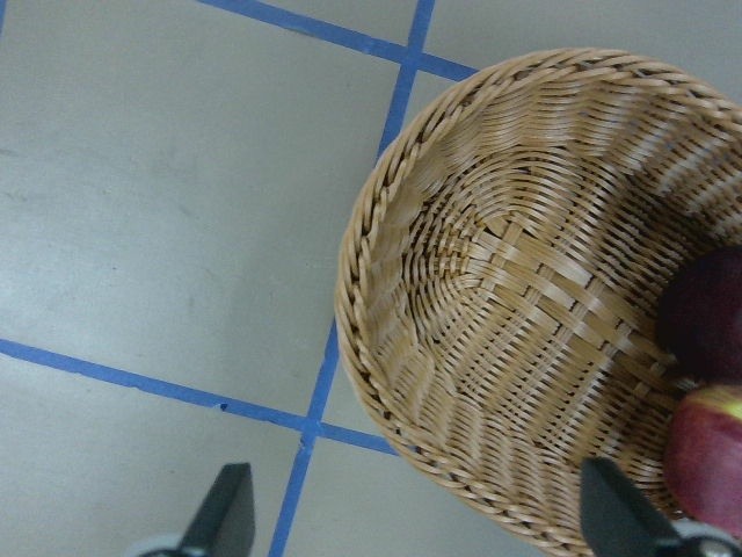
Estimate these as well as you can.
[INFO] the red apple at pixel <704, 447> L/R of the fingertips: right
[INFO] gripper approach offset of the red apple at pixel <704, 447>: 13.1 cm
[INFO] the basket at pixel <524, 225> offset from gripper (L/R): right 7.7 cm
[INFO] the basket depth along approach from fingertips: 17.0 cm
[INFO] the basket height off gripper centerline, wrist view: up 7.1 cm
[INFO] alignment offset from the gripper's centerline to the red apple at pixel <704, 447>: right 17.0 cm / down 5.0 cm
